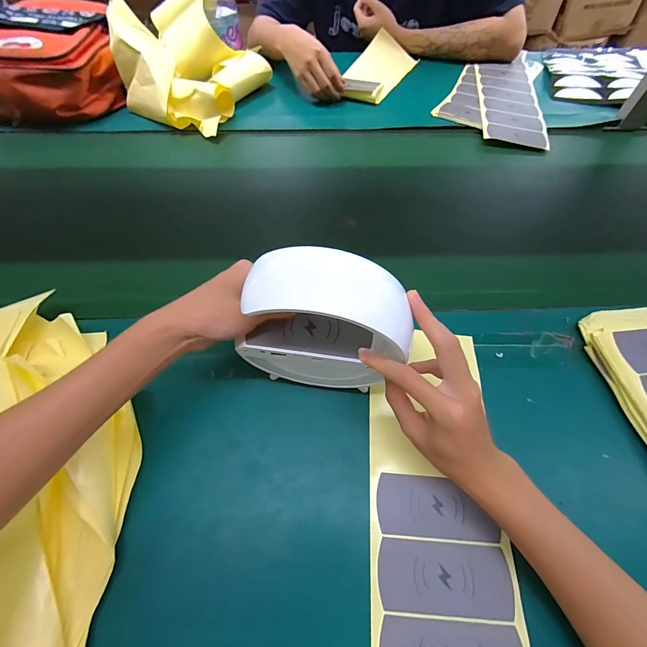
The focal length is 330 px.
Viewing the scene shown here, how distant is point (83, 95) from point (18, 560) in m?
0.688

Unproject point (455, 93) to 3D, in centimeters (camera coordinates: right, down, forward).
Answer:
(27.4, -47.6, 68.6)

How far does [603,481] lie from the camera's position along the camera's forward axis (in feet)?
1.041

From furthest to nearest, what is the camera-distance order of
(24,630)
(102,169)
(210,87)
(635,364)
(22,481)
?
(210,87) → (102,169) → (635,364) → (24,630) → (22,481)

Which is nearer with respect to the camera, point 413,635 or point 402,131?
point 413,635

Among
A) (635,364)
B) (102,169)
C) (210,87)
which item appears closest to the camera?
(635,364)

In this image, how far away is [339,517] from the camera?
0.293 metres

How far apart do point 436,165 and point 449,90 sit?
0.235m

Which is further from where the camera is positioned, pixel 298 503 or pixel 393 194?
pixel 393 194

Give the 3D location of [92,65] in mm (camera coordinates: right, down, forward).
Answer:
(-400, -448, 574)

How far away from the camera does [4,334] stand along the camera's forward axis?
0.322m

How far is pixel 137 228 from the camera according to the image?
53.4 centimetres

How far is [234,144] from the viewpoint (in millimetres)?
599

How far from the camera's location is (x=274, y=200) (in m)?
0.604

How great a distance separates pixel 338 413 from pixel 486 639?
0.664ft

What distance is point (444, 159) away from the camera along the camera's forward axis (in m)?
0.595

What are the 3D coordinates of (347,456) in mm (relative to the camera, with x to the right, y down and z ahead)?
(23, 128, 319)

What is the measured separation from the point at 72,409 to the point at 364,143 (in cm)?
60.7

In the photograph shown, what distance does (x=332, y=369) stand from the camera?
305 millimetres

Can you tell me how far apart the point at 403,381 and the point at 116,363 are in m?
0.206

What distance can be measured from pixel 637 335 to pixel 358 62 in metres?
0.734

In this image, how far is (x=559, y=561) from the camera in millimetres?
240

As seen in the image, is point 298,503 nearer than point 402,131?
Yes
